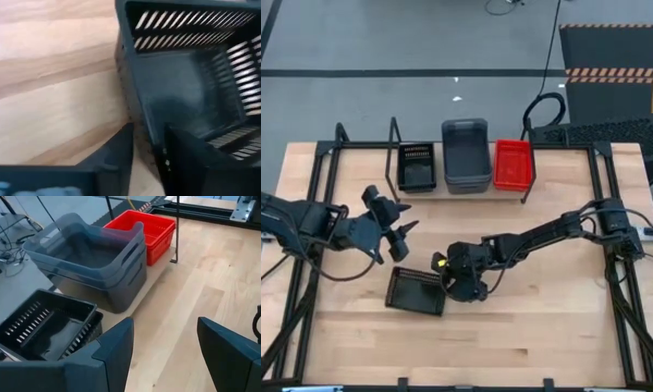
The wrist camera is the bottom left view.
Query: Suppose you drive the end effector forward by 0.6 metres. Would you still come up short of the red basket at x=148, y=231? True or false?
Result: False
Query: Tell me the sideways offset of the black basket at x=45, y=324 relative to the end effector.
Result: 22.6 centimetres to the left
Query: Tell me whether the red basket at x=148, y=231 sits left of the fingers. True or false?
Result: True
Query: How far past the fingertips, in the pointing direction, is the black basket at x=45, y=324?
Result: Around 22.2 centimetres
